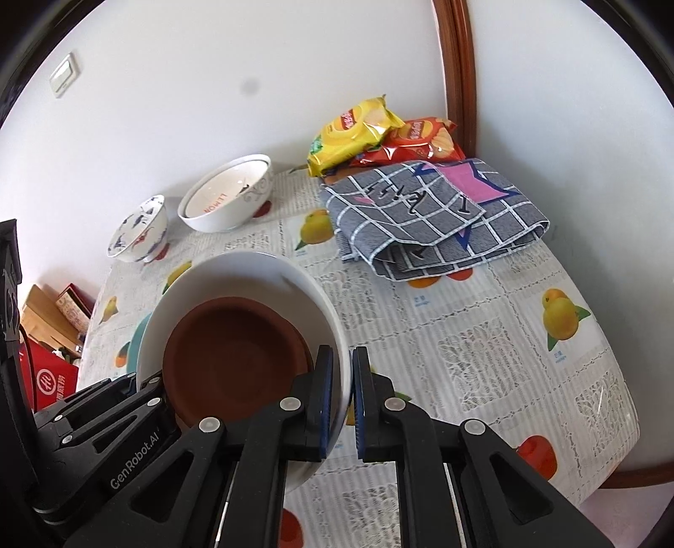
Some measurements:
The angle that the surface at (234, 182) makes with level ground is 51°.
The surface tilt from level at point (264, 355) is 24°.
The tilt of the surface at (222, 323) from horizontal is 47°.
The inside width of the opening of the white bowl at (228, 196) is 0.19m.
